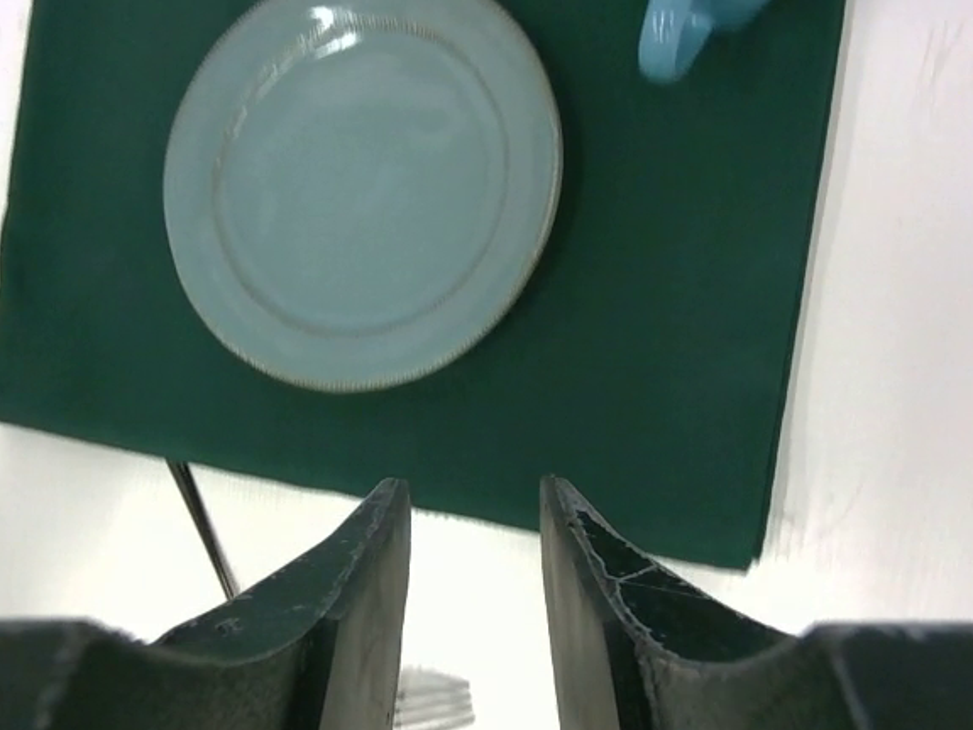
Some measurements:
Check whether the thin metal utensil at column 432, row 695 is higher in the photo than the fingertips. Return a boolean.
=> False
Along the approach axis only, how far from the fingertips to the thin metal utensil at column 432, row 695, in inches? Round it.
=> 2 in
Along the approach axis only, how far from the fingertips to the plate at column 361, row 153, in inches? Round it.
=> 11 in
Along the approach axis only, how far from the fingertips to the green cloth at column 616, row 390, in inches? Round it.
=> 6 in
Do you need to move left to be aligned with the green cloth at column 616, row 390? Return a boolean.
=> False
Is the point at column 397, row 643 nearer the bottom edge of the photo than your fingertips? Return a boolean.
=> True
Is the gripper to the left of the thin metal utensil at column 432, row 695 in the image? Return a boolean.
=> False
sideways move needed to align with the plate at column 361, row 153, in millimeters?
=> Left 62 mm
